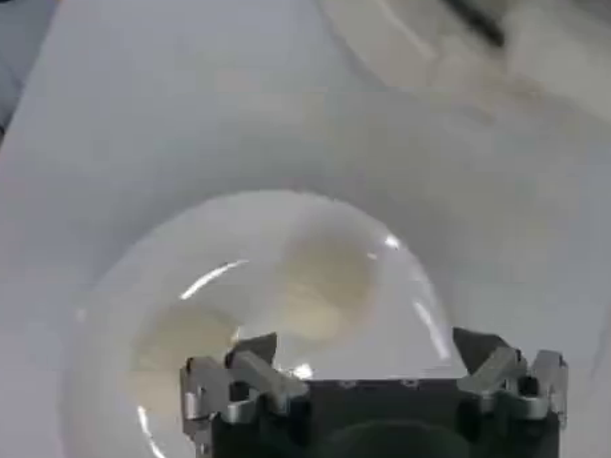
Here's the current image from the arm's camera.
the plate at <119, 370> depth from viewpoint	34.2cm
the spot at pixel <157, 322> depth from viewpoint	34.8cm
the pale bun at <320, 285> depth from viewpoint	37.5cm
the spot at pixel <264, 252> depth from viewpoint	36.2cm
